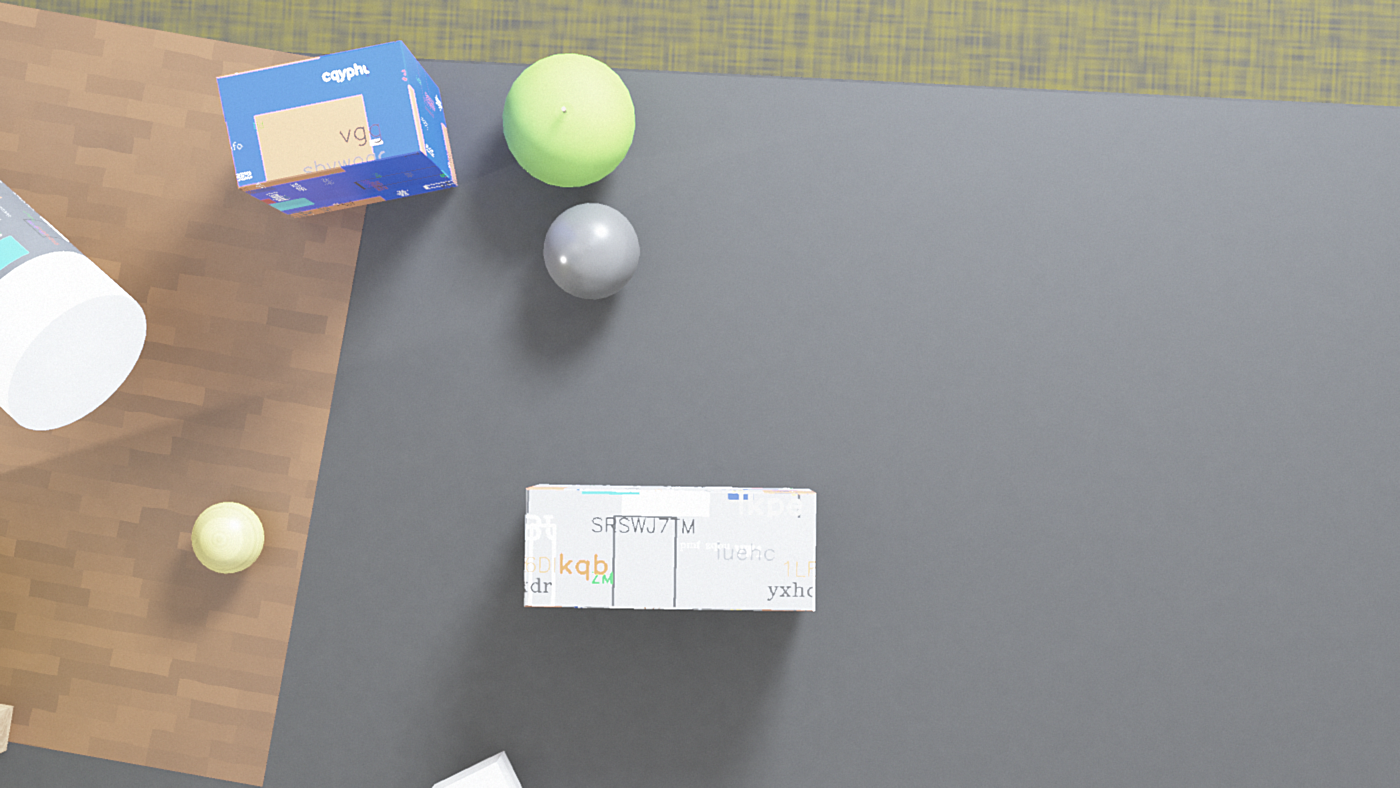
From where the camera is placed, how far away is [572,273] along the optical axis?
126.7 centimetres

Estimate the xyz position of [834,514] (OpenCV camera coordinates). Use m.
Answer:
(0.082, 0.074, 1.314)

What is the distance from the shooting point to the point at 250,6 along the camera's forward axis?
81.87 inches

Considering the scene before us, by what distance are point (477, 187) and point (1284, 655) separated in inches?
22.52

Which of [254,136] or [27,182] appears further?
[27,182]

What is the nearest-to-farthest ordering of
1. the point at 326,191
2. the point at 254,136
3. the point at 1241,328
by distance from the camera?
the point at 254,136 → the point at 326,191 → the point at 1241,328

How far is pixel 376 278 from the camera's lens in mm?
1319

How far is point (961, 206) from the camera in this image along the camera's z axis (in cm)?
131.8

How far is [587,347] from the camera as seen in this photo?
1.317 m

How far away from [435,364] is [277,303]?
0.342ft

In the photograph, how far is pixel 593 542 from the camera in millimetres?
1218

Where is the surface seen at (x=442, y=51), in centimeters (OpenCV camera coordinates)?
(-25.0, -33.2, 207.8)

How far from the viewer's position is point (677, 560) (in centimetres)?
121.8

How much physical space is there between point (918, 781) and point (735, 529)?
21.7 centimetres

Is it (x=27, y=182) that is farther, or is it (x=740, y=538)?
(x=27, y=182)

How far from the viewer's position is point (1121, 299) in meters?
1.316

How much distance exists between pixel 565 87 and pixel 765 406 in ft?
0.757
